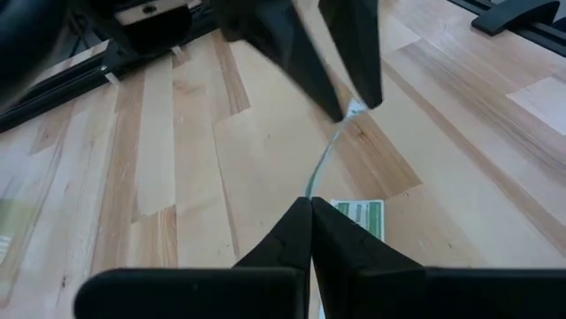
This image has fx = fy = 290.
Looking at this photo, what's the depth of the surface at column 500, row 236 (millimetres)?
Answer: The depth is 153 millimetres.
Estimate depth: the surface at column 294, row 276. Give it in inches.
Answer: I'd say 1.4 inches.
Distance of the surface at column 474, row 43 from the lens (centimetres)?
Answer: About 24.7 centimetres from the camera.
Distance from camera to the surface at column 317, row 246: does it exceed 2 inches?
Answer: yes
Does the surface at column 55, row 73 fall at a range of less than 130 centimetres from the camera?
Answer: yes
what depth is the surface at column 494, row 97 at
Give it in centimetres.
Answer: 20.7 centimetres, roughly.
